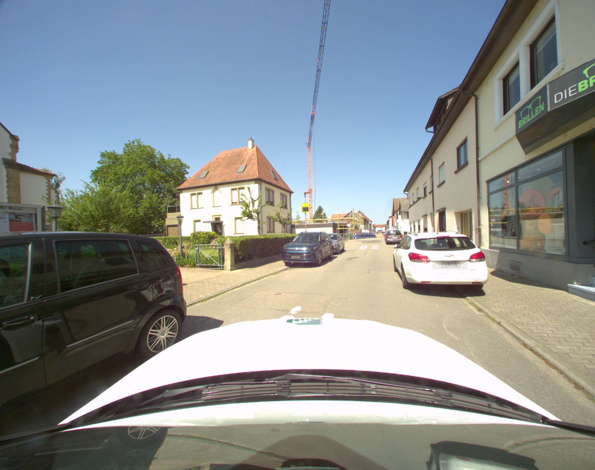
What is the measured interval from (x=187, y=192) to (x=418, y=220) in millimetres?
28286

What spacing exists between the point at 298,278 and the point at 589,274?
6.99 metres

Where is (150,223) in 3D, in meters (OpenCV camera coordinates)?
(-26.38, -1.80, 38.92)

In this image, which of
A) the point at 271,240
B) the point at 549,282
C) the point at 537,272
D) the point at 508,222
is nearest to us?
the point at 549,282

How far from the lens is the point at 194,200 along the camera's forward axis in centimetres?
2871

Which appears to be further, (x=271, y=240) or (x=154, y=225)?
(x=154, y=225)

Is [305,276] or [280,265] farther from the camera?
[280,265]

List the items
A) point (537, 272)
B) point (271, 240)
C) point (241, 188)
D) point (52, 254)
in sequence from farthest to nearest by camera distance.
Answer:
point (241, 188)
point (271, 240)
point (537, 272)
point (52, 254)

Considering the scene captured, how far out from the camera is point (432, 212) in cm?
1804

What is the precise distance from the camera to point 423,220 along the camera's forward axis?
21521mm

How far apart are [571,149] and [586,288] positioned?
9.37 feet

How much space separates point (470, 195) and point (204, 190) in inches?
1058

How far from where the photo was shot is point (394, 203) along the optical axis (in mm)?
59615

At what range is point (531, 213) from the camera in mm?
7088

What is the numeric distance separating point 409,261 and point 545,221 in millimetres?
3971

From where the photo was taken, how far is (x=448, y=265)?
511 centimetres

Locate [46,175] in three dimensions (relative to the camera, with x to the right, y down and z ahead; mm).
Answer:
(-29448, -6619, 25699)

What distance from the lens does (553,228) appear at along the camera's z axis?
225 inches

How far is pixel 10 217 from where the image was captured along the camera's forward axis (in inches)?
157

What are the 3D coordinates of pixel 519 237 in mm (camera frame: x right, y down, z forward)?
(6941, 115, 7092)

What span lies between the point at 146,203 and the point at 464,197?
143 feet

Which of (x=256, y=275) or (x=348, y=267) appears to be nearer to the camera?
(x=256, y=275)

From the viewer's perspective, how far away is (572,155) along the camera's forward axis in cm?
473
